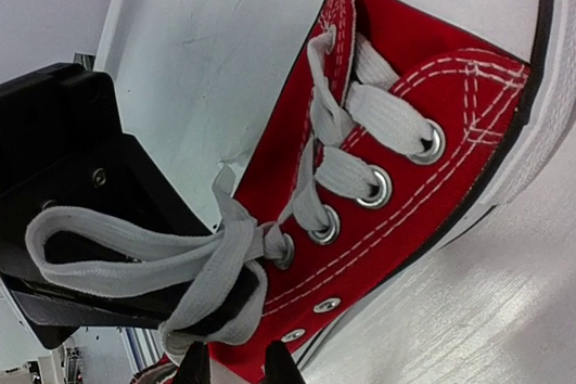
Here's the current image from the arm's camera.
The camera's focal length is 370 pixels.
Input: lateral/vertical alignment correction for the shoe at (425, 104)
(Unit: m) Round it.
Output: 0.04 right; 0.07 up
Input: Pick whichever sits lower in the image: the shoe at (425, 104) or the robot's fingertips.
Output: the robot's fingertips
